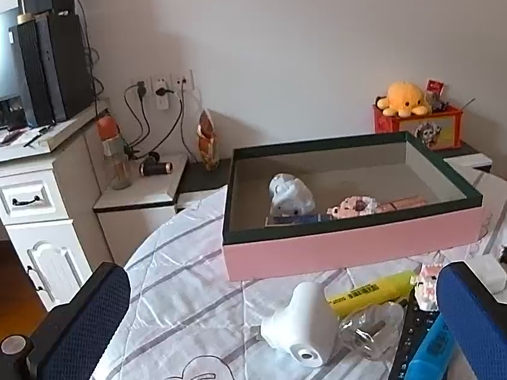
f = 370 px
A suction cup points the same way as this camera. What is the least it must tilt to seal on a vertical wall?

26°

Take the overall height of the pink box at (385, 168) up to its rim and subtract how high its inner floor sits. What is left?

5cm

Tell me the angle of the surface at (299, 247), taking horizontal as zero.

87°

